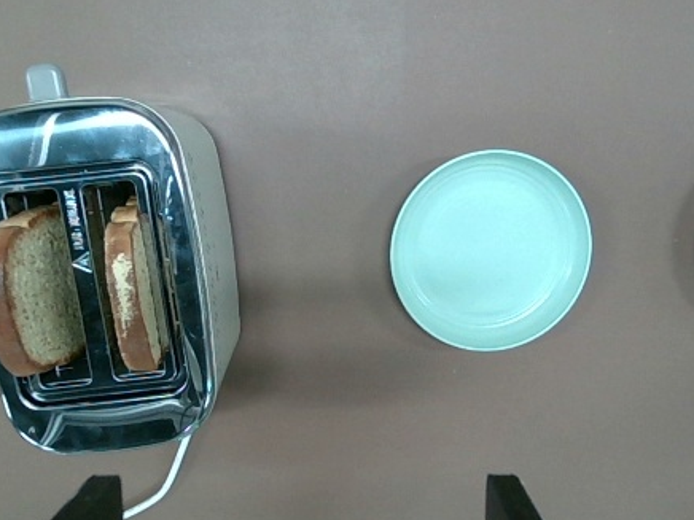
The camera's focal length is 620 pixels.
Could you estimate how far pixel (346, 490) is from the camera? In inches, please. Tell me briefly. Pixel (346, 490) appears at a camera distance of 26.0 inches.
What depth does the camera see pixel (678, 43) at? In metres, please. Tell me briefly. From the viewpoint of this photo, pixel (678, 43) is 0.591 metres away.
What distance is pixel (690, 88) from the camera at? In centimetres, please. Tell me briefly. Looking through the camera, pixel (690, 88) is about 60.0 centimetres away.
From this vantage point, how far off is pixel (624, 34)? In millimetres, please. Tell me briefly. In this image, the depth of pixel (624, 34) is roughly 586 millimetres.
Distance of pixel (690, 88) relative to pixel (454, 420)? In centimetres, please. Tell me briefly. As the crow flies, pixel (454, 420) to pixel (690, 88) is 40.9 centimetres.
